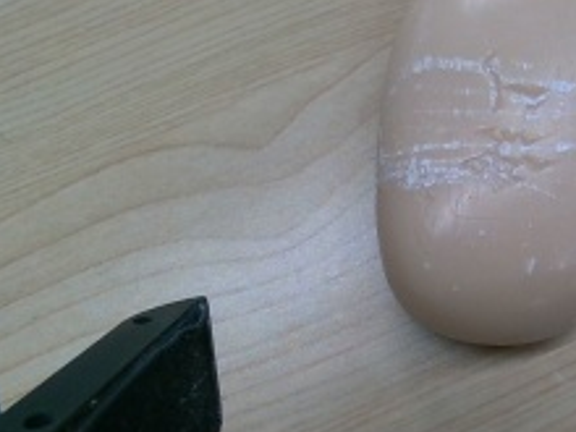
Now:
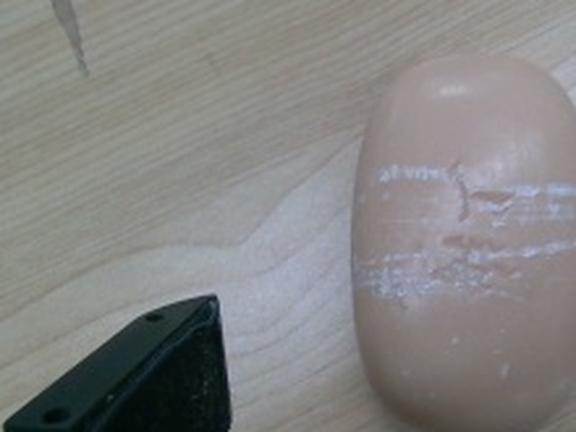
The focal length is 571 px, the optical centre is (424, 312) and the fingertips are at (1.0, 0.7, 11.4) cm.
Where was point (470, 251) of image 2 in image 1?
[502, 143]
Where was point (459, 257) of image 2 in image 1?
[490, 149]
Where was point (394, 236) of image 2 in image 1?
[424, 127]
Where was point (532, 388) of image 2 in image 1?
[557, 286]
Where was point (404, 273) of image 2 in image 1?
[432, 163]
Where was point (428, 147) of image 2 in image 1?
[463, 39]
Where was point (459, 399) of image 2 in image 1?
[482, 294]
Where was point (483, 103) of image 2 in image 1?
[521, 0]
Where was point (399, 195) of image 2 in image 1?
[431, 85]
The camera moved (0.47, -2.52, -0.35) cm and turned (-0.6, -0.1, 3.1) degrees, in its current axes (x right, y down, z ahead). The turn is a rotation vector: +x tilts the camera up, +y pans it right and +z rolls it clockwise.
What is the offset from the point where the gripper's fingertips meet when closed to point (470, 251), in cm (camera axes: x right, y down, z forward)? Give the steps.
In image 1: (502, 143)
Lens distortion: small
Without the rotation = (502, 143) rotated by (0.6, 0.1, -3.1) degrees = (494, 132)
Shift in y = 132 - 251 = -119 px
Pixels from centre = 132 - 312 = -180 px
Depth = (focal length * move down - pixels from centre * move ahead) / shift = (571 * (-2.52) - (-180) * (-0.35)) / (-119) = (-1438.92 - 63) / (-119) = -1501.92 / (-119) = 12.6 cm
Right of the camera = (x - centre x) * depth / focal length = (470 - 424) * 12.6 / 571 = 1.0 cm
Down from the camera = (y - centre y) * depth / focal length = (251 - 312) * 12.6 / 571 = -1.3 cm
From the fingertips = (right, down, depth) - fingertips = (1.0, -1.3, 12.6) - (1.0, 0.7, 11.4) = (0.0, -2.0, 1.2) cm
Between the fingers? no
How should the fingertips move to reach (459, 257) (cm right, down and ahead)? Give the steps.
In image 1: (490, 149)
Lens distortion: small
Without the rotation = (490, 149) rotated by (0.6, 0.1, -3.1) degrees = (482, 139)
Shift in y = 139 - 257 = -118 px
Pixels from centre = 139 - 312 = -173 px
Depth = (focal length * move down - pixels from centre * move ahead) / shift = (571 * (-2.52) - (-173) * (-0.35)) / (-118) = (-1438.92 - 60.55) / (-118) = -1499.47 / (-118) = 12.7 cm
Right of the camera = (x - centre x) * depth / focal length = (459 - 424) * 12.7 / 571 = 0.8 cm
Down from the camera = (y - centre y) * depth / focal length = (257 - 312) * 12.7 / 571 = -1.2 cm
From the fingertips = (right, down, depth) - fingertips = (0.8, -1.2, 12.7) - (1.0, 0.7, 11.4) = (-0.2, -1.9, 1.3) cm
Between the fingers? no
